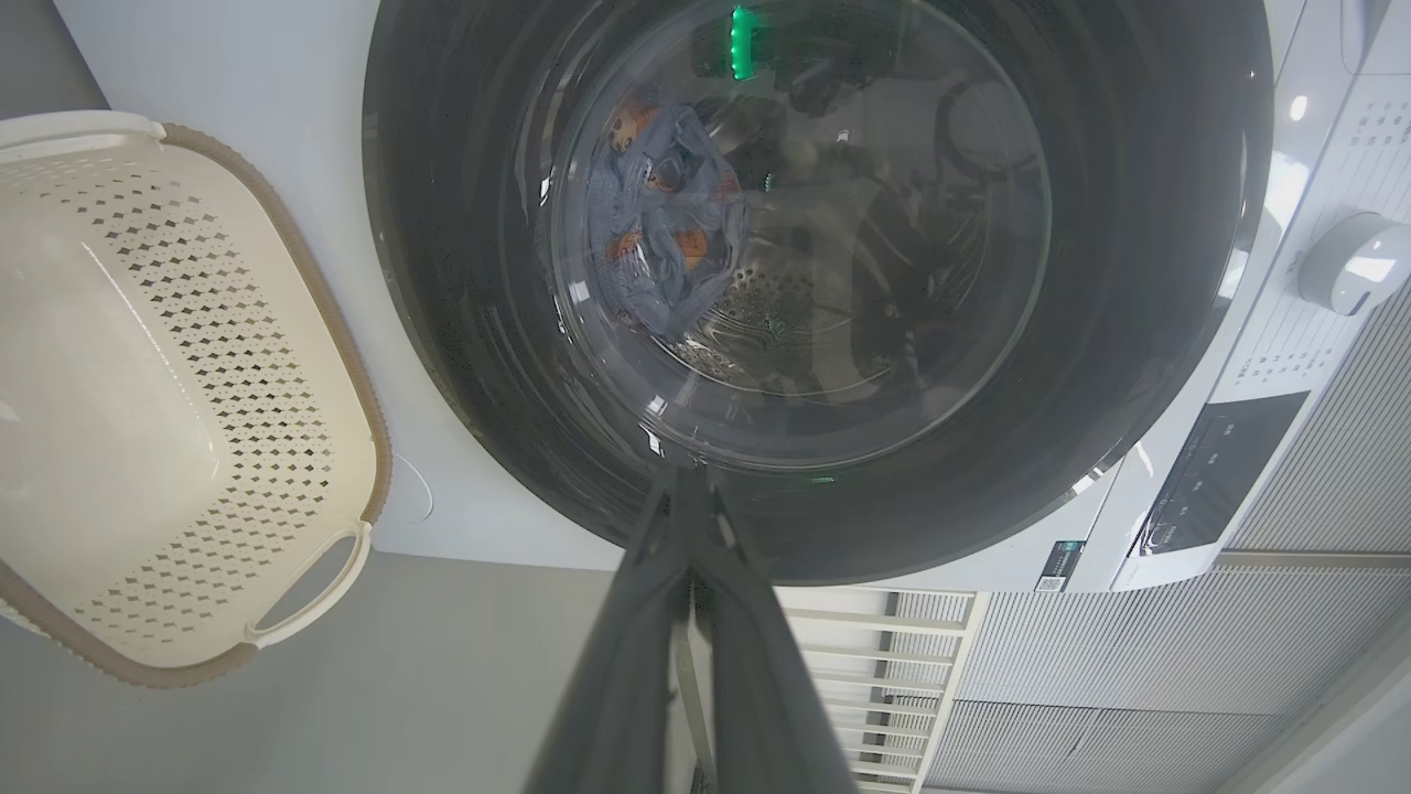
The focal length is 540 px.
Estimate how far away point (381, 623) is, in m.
0.562
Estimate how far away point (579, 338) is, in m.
0.367
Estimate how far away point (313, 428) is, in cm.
41.1
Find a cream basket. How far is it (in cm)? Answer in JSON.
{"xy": [331, 353], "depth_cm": 38.5}
